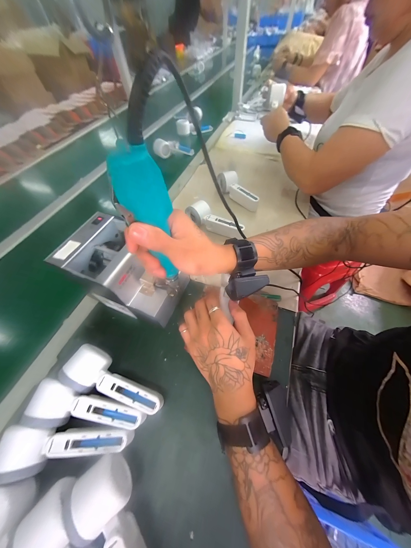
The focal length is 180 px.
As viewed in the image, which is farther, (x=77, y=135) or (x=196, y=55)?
(x=196, y=55)

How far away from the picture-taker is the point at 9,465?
0.216 meters

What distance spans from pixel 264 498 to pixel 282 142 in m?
0.712

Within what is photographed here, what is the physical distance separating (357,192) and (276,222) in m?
0.248

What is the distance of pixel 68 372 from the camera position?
26.3cm

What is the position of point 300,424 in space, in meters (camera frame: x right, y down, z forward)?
(0.199, 0.315, 0.370)

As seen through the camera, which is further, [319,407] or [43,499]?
[319,407]

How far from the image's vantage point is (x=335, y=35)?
0.957 metres

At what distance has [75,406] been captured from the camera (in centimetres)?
25.3

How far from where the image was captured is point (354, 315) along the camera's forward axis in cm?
104.1

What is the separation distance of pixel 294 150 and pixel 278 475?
0.669m

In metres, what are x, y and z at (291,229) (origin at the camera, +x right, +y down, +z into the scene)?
(0.143, -0.074, 0.293)

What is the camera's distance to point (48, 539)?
0.619 ft

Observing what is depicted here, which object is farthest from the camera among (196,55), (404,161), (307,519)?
(196,55)

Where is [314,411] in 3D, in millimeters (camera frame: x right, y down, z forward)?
(225, 283, 363)

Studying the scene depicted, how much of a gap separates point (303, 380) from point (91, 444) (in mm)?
406

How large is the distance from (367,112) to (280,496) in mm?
641

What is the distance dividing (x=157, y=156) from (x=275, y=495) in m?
0.911

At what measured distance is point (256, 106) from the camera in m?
0.885

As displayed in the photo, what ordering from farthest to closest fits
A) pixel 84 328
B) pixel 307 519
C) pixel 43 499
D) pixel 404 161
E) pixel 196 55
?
pixel 196 55, pixel 404 161, pixel 84 328, pixel 43 499, pixel 307 519

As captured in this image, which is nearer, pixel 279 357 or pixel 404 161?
pixel 279 357

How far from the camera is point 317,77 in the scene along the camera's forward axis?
1.127 m

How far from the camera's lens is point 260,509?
0.188 m
